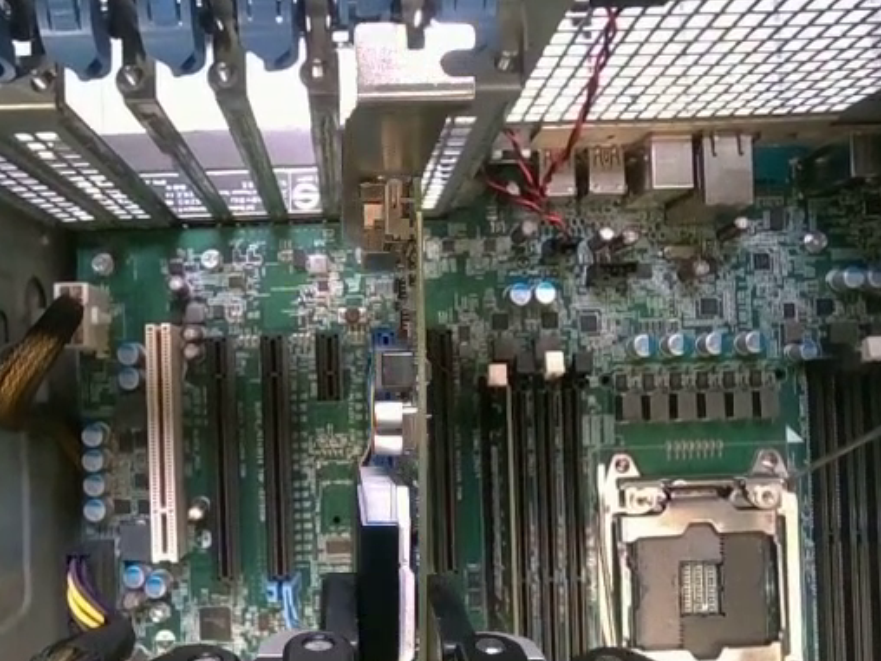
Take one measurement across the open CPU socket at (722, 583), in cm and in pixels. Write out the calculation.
Actual span ≈ 7.4 cm
Opposite edges: (604, 586), (802, 581)
Span in pixels = √((802 - 604)² + (586 - 581)²) = 198 px
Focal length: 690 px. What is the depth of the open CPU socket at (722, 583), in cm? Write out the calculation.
Distance = focal length · actual span / span in pixels = 690 · 7.4 / 198 = 25.8 cm
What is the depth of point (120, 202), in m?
0.23
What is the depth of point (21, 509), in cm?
22.5
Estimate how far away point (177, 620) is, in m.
0.26
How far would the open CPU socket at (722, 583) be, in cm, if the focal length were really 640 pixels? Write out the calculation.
Distance = focal length · actual span / span in pixels = 640 · 7.4 / 198 = 23.9 cm
